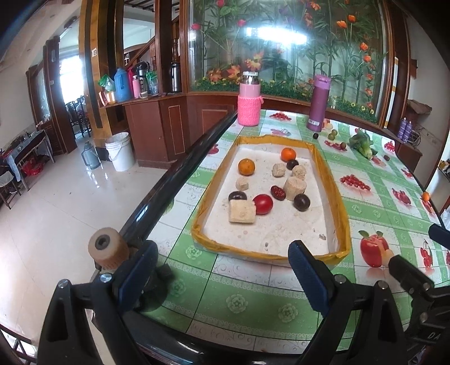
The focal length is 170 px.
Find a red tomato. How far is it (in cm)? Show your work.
Pixel: (263, 204)
Edges: (261, 194), (266, 214)
Size in the image = √((266 - 261)² + (214 - 194)²) = 21 px
True size ≈ 3.0 cm
Distance from the camera = focal length · true size / size in the image = 170 · 3.0 / 21 = 24.3 cm
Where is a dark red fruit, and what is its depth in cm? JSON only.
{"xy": [278, 192], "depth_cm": 27.0}
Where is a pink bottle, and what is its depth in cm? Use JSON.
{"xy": [249, 102], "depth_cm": 48.5}
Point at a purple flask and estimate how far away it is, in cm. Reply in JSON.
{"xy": [318, 102], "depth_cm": 48.4}
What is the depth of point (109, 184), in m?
1.54
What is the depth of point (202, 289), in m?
0.17
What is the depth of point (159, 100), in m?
1.22
